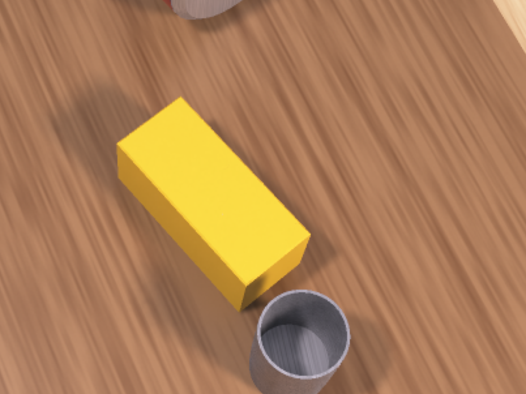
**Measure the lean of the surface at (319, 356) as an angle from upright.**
About 89°.

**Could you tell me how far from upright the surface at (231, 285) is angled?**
About 0°.

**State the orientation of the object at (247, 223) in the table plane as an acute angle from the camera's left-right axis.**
About 48°.

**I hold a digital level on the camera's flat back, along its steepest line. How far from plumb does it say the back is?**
About 66°.

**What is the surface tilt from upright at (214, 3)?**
About 0°.

